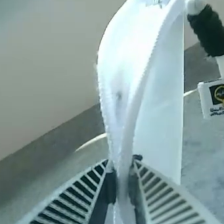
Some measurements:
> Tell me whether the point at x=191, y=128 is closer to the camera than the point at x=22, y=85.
Yes
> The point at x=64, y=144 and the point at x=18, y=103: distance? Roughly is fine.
11 cm
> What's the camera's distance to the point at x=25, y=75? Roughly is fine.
49 cm
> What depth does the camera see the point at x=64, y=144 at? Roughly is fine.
54 cm
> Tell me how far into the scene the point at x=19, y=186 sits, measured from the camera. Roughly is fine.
52 cm
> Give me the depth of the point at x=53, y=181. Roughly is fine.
48 cm
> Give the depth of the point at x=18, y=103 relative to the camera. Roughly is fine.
52 cm
